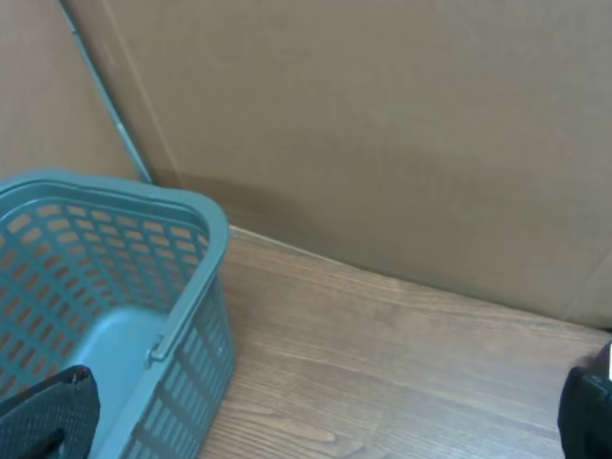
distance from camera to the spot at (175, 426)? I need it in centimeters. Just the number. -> 43.2
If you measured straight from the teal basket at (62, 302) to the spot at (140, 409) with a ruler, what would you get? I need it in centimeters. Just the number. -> 35.4
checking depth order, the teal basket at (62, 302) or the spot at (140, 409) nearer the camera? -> spot at (140, 409)
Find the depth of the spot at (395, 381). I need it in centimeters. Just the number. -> 60.2
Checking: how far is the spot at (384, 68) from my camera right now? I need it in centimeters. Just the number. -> 47.4
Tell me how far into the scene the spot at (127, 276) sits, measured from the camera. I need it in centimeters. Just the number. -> 62.5
